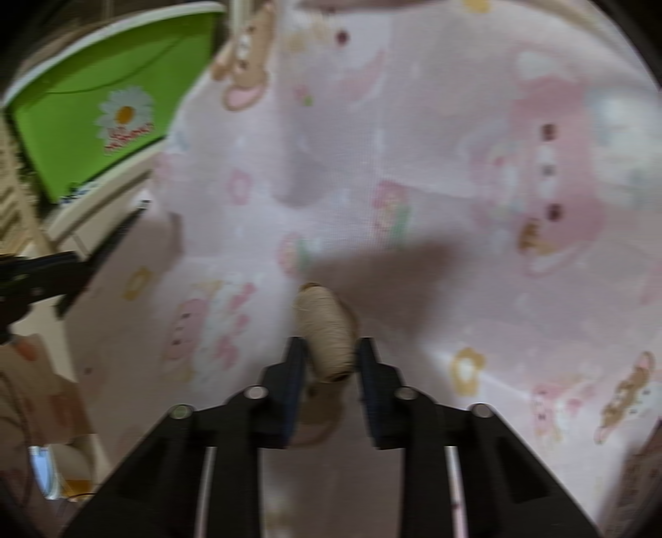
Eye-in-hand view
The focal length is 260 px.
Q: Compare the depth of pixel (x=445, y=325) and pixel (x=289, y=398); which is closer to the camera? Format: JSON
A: {"estimate": "pixel (x=289, y=398)"}
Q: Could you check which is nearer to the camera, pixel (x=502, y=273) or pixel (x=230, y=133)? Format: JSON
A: {"estimate": "pixel (x=502, y=273)"}
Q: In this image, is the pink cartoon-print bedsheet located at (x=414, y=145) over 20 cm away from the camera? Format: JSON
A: {"estimate": false}
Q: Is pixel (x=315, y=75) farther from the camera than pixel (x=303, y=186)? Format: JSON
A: {"estimate": false}
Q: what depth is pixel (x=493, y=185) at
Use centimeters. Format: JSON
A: {"estimate_cm": 7.7}
